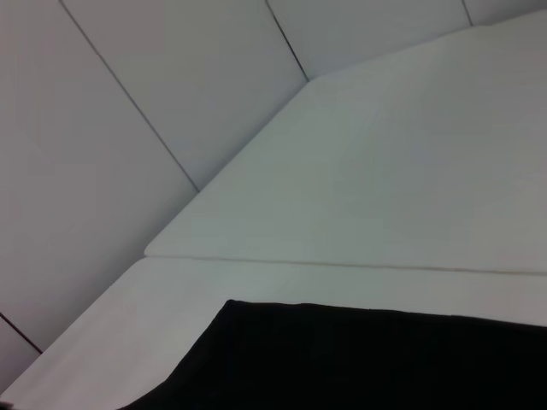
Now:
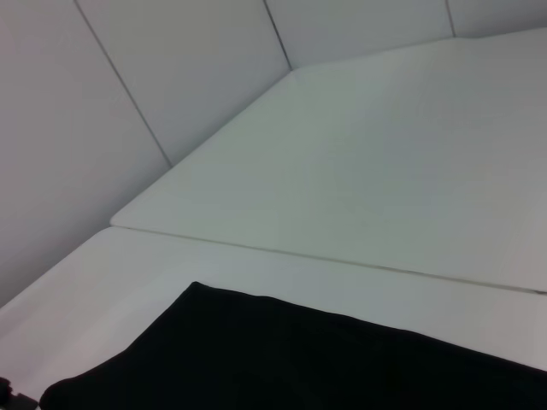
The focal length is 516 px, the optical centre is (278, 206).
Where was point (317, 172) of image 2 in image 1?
[343, 175]
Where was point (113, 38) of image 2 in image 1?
[128, 70]
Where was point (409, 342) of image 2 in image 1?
[460, 333]
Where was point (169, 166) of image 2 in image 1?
[196, 190]
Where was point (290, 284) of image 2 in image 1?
[327, 288]
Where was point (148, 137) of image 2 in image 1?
[172, 163]
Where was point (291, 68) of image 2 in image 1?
[307, 79]
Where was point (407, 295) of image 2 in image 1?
[451, 285]
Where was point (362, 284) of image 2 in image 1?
[403, 279]
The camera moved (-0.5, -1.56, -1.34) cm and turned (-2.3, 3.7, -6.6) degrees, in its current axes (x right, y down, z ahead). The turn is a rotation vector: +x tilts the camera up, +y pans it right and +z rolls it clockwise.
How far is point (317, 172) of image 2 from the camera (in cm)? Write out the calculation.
Match in image 1: (343, 175)
Lens distortion: small
Without the rotation = (343, 175) rotated by (2.3, -3.7, 6.6) degrees = (314, 160)
Parallax in y = 160 − 172 = -12 px
Pixels from centre = 160 − 206 = -46 px
Depth = (focal length × move down − pixels from centre × move ahead) ÷ parallax = (516 × (-1.56) − (-46) × (-1.34)) ÷ (-12) = (-804.96 − 61.64) ÷ (-12) = -866.6 ÷ (-12) = 72.2 cm
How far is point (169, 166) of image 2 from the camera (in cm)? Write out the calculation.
Match in image 1: (196, 190)
Lens distortion: small
Without the rotation = (196, 190) rotated by (2.3, -3.7, 6.6) degrees = (165, 158)
Parallax in y = 158 − 166 = -8 px, too small to triangulate
Depth by eye ≈ 102.4 cm
